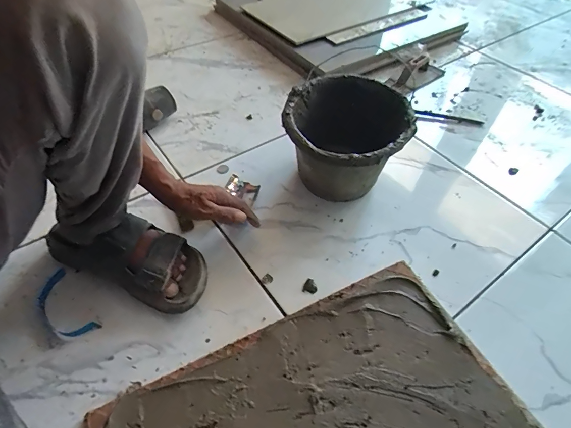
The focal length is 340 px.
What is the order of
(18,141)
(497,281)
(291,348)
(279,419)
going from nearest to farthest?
(18,141)
(279,419)
(291,348)
(497,281)

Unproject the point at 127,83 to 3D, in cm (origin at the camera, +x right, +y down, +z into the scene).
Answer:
(-12.4, -10.3, 27.1)

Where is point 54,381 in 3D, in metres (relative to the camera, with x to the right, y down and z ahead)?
(-0.302, 0.219, 0.451)

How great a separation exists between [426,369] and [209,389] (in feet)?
0.945

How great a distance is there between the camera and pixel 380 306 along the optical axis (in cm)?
51.7

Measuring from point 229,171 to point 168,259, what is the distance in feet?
0.826

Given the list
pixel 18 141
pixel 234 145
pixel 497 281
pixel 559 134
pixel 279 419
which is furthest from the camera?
pixel 559 134

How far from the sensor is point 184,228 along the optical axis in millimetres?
620

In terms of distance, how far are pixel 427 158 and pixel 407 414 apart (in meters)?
0.529

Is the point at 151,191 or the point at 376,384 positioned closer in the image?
the point at 376,384

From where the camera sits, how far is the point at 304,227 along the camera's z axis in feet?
2.056

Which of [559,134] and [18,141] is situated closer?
[18,141]

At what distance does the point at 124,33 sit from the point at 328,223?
460mm

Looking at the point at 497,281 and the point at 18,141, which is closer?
the point at 18,141

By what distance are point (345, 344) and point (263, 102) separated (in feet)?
2.054

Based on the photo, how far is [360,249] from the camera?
0.601 m

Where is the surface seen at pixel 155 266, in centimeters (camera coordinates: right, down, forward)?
(-19.0, 7.7, 50.4)

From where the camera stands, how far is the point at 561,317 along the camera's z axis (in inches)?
20.80

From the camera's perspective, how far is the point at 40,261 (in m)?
0.558

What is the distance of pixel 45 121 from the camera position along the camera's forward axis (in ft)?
0.788

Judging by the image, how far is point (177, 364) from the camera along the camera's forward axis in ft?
1.542

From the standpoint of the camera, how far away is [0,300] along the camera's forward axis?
511 millimetres

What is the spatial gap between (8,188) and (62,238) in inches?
10.07
